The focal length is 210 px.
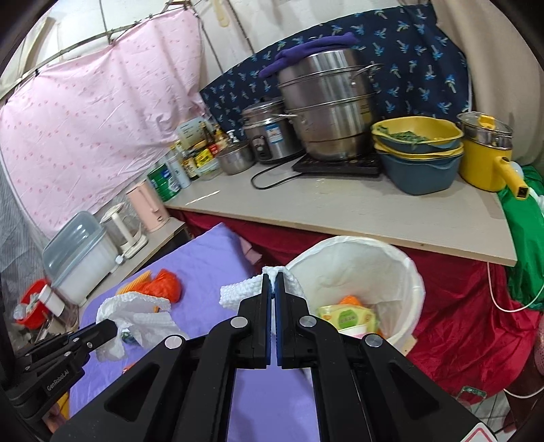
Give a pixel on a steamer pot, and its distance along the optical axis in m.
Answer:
(323, 108), 0.461 m

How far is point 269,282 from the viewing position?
117 mm

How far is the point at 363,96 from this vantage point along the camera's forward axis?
16.90 inches

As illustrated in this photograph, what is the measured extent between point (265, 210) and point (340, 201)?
7.85 inches

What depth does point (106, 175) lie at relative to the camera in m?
0.814

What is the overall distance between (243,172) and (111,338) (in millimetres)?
857

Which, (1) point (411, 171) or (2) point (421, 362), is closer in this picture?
(1) point (411, 171)

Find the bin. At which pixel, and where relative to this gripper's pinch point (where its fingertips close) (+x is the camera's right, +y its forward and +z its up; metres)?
[401, 268], offset (0.216, 0.178, -0.032)

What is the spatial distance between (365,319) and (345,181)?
362 mm

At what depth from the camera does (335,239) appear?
1.308 feet

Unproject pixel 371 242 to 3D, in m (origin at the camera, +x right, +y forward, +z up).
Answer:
(0.182, 0.364, -0.026)

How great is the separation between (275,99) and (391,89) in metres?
0.473

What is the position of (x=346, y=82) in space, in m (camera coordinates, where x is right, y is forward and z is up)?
(0.176, 0.399, 0.356)

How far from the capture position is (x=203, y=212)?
74.5 centimetres

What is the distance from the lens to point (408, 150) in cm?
32.8

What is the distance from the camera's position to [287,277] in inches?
5.03

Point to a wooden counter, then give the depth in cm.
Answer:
[340,207], 46.5 cm

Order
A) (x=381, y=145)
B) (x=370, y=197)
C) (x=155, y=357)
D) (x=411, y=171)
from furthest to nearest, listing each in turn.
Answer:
(x=370, y=197) > (x=381, y=145) > (x=411, y=171) > (x=155, y=357)

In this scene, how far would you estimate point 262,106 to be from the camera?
0.705m

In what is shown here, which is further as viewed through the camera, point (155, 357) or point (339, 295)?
point (339, 295)
